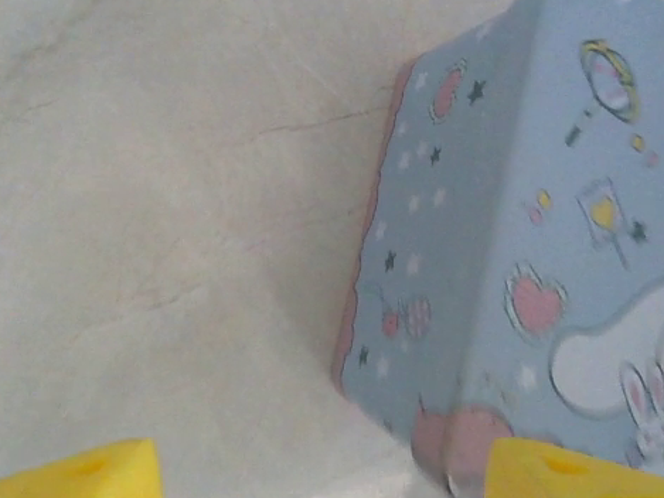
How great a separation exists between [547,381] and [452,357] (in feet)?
0.08

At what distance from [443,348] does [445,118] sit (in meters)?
0.07

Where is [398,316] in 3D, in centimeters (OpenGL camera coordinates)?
(1.8, -1.9, -15.5)

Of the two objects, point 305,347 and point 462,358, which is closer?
point 462,358

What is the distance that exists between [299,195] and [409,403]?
3.05 inches

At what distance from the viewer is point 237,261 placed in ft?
0.58

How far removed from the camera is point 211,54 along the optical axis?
0.559 ft

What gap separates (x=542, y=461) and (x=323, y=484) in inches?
5.08

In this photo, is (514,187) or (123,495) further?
(514,187)

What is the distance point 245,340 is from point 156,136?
0.228 ft

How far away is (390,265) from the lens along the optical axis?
167 mm

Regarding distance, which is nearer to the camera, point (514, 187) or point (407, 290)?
point (514, 187)

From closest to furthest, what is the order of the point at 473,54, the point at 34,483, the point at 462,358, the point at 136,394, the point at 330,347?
1. the point at 34,483
2. the point at 462,358
3. the point at 473,54
4. the point at 136,394
5. the point at 330,347

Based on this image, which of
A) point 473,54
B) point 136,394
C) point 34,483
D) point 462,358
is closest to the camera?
point 34,483

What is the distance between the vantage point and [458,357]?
0.12m

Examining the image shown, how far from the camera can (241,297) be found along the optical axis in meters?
0.18

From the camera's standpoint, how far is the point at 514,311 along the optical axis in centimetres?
12.5

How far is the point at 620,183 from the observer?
0.437ft

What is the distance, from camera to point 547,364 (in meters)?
0.13

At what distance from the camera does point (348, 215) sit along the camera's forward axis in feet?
0.62

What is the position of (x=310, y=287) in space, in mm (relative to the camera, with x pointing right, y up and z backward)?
(-7, -13, -187)

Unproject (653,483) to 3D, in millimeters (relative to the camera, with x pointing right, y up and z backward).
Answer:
(42, -31, -73)
